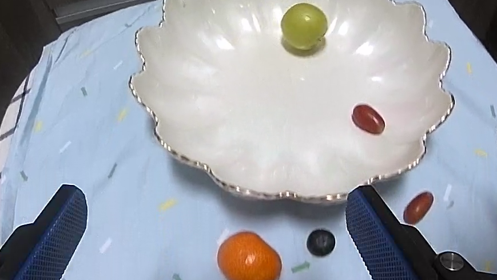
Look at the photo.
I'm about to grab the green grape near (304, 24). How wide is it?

4.7 cm wide.

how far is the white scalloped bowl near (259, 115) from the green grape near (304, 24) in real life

That's roughly 10.4 cm.

